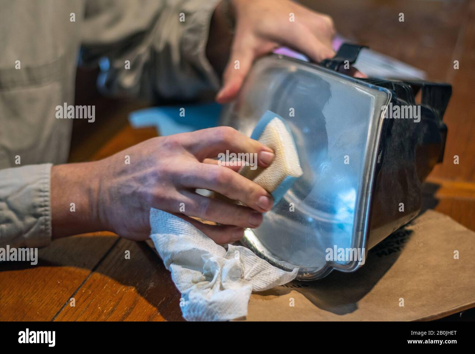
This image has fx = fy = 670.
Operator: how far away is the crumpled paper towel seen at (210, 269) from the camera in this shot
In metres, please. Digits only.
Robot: 0.524
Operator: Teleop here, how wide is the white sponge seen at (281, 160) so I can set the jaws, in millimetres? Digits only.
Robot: 48
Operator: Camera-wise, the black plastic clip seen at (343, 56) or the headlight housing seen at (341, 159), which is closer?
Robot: headlight housing
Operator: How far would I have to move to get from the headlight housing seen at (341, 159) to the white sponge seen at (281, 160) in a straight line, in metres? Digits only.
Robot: 0.048
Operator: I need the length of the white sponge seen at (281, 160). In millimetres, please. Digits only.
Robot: 75
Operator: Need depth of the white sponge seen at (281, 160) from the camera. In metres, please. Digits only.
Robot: 0.534
